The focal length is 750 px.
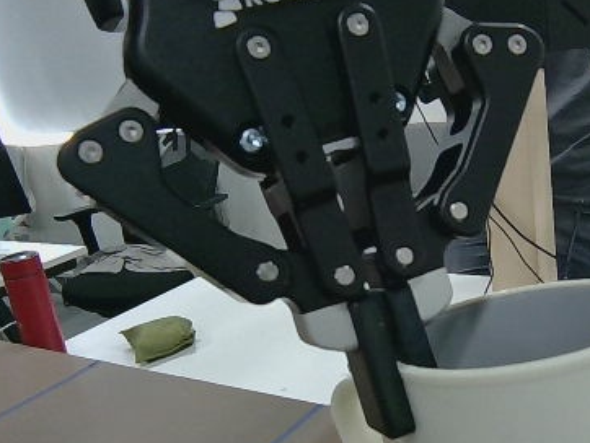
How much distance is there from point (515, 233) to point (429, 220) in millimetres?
1146

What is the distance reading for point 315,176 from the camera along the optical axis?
20.4 cm

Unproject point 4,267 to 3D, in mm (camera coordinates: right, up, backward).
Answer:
(-474, -78, -1292)

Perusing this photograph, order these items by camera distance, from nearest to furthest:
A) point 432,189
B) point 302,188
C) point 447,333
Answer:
1. point 302,188
2. point 432,189
3. point 447,333

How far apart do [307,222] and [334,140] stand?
0.025 meters

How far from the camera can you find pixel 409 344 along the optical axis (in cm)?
20.9

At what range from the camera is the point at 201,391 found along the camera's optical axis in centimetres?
96.3

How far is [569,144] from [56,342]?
3.658 feet

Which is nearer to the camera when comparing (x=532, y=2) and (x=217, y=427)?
(x=217, y=427)

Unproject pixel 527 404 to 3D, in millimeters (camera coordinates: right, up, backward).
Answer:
(58, -46, -180)

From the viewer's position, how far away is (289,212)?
0.207m

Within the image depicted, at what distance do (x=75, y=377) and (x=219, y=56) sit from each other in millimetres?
958

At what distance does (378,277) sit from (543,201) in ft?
3.839

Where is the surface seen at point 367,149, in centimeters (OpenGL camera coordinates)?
(2.0, 2.0, -20.8)

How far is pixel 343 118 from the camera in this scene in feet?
0.697

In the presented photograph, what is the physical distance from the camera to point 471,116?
0.227m

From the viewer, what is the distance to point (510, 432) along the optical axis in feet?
0.599

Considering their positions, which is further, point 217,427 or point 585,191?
point 585,191

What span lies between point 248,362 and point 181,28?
1.101m

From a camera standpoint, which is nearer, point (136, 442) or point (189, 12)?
point (189, 12)

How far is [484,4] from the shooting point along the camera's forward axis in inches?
48.18

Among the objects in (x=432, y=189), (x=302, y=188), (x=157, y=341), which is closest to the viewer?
(x=302, y=188)

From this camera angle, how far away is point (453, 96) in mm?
235
